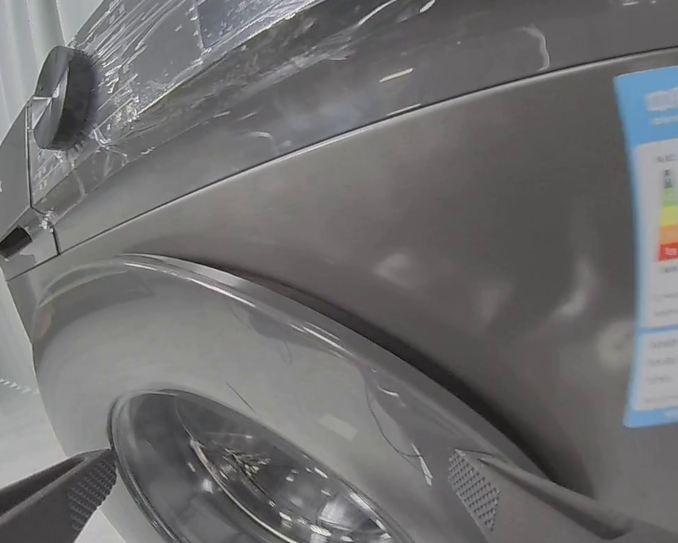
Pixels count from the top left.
the point at <385, 46> distance from viewpoint (inches) = 4
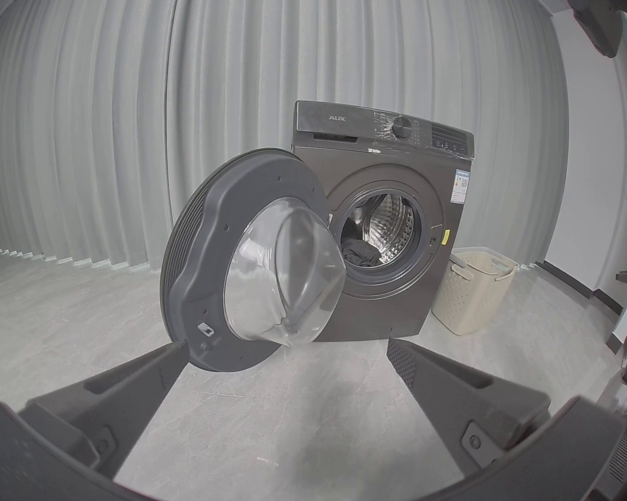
the point at <116, 328> distance from viewpoint (inches) = 26
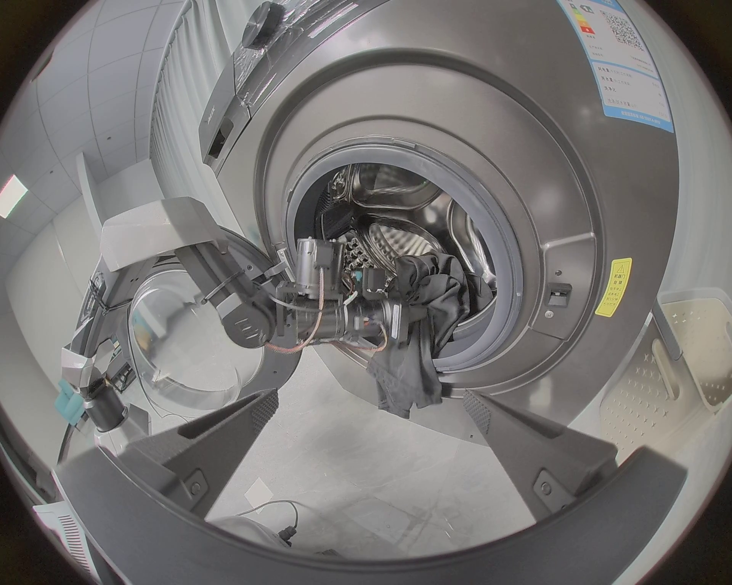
the point at <315, 452> distance from viewpoint (inches) = 19
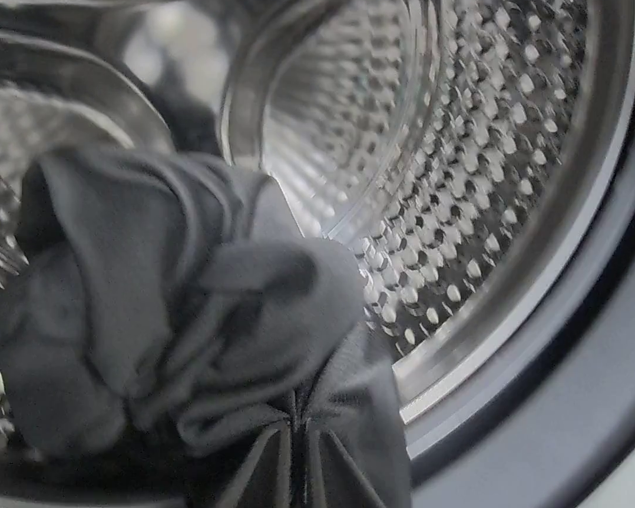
the point at <242, 72> distance from viewpoint (inches) = 7
